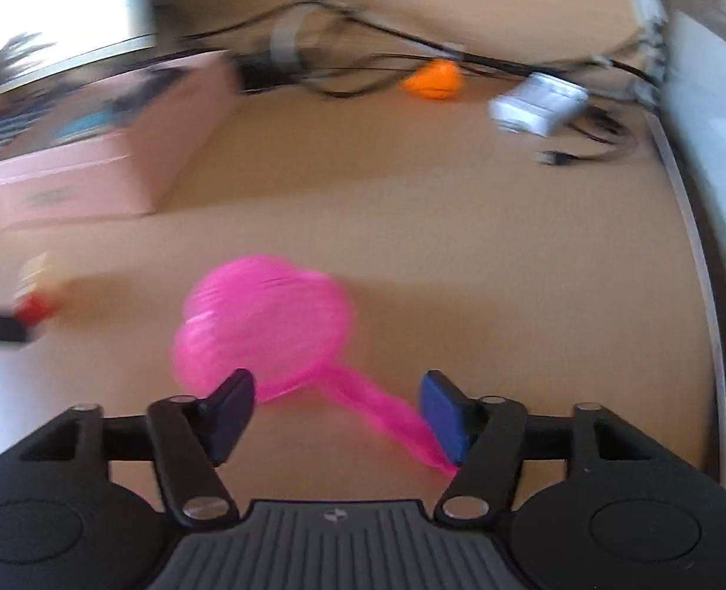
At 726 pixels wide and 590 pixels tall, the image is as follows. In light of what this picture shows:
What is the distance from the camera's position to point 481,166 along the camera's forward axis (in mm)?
293

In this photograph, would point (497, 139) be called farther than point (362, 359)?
Yes

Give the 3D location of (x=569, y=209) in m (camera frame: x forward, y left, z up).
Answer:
(0.252, -0.130, 0.052)

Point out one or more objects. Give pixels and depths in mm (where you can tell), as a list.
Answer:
- strainer [265, 331]
- box [94, 172]: 267 mm

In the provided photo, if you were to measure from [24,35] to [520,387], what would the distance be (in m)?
0.75

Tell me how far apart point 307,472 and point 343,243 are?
13.4cm

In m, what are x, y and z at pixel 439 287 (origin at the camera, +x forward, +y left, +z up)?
(0.219, -0.038, 0.004)

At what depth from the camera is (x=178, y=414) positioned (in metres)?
0.09

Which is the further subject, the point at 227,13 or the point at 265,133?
the point at 227,13

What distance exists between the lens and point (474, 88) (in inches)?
15.45

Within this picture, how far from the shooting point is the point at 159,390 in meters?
0.19

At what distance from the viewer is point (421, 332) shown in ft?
0.66

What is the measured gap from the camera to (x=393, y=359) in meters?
0.19

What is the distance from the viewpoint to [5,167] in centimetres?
27.4

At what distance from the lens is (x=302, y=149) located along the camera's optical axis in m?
0.34

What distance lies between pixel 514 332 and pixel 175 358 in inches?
6.43

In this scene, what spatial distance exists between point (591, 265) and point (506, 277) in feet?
0.17

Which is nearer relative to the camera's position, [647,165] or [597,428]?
[597,428]
